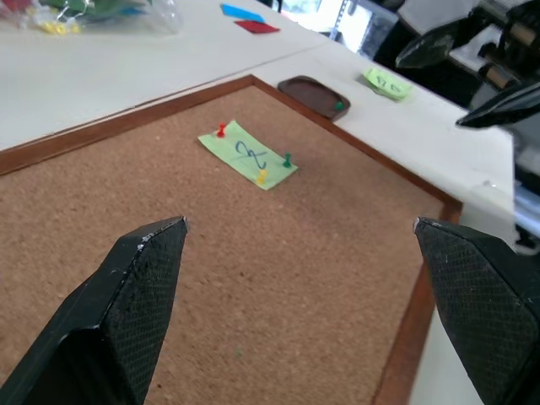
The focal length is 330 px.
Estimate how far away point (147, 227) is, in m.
0.089
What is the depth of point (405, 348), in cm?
20.2
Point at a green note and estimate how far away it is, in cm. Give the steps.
Pixel: (386, 84)
Endpoints: (364, 73), (407, 95)
Apparent size = √((407 - 364)² + (95 - 73)²) = 48 px
True size ≈ 8.4 cm
Distance = focal length · true size / apparent size = 330 · 8.4 / 48 = 57.8 cm
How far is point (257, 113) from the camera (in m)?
0.364
